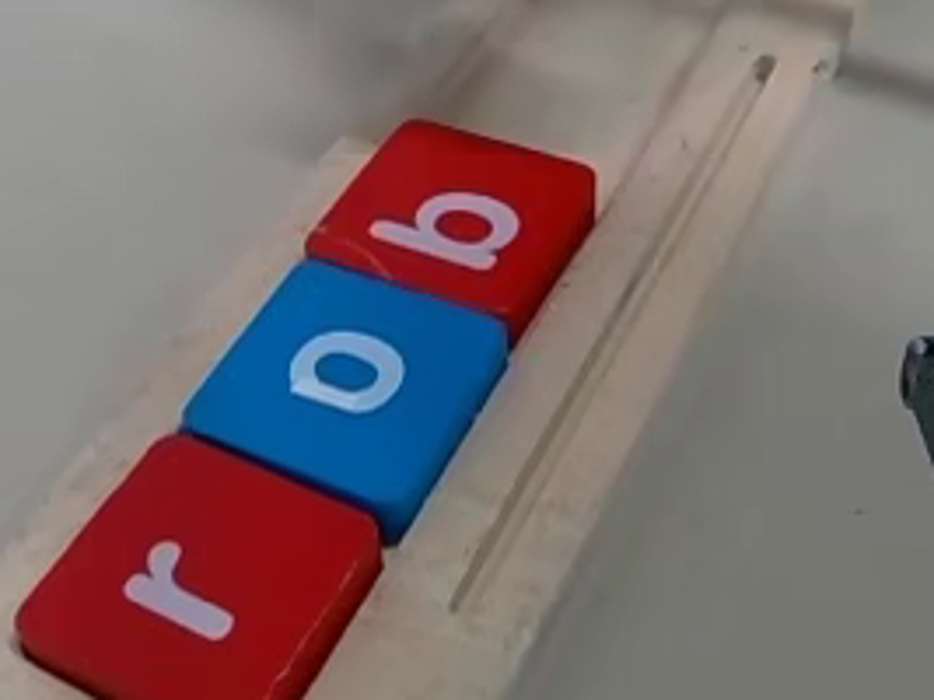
how wide would u say the red letter block at [473, 218] is
In inches, please. Format: JSON

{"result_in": 1.2}

Which is farther out, the red letter block at [473, 218] or the long pale wooden tray at [659, 61]? Format: JSON

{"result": "long pale wooden tray"}

Tell me how far into the scene the blue block at [358, 376] sits, measured from the camera. In inches, please. Format: JSON

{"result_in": 6.6}

